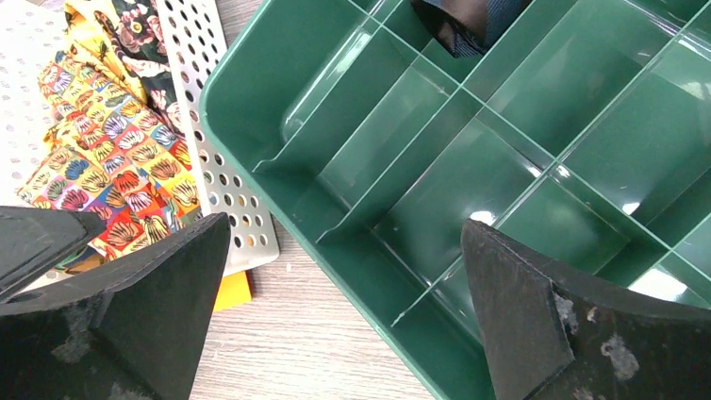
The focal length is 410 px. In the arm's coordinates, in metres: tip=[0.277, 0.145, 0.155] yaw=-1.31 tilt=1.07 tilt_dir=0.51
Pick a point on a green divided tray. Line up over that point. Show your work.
Green divided tray: at (629, 57)
Where the gripper would land: (431, 231)
Gap right in the picture ≈ 0.122 m
Gap up in the picture ≈ 0.103 m
Picture right, in the arm's axes = (cos(yaw), sin(yaw)) = (cos(-1.31), sin(-1.31)) = (0.258, -0.966)
Picture up, in the arm's axes = (-sin(yaw), cos(yaw)) = (0.966, 0.258)
Move = gap right · picture right + gap up · picture up = 0.122 · (0.258, -0.966) + 0.103 · (0.966, 0.258) = (0.131, -0.091) m
New position = tip + move = (0.277, 0.145) + (0.131, -0.091) = (0.408, 0.054) m
Distance to move = √(0.131² + (-0.091)²) = 0.160 m
Lined up before moving (within 0.02 m)? 0.160 ≥ 0.02, so no
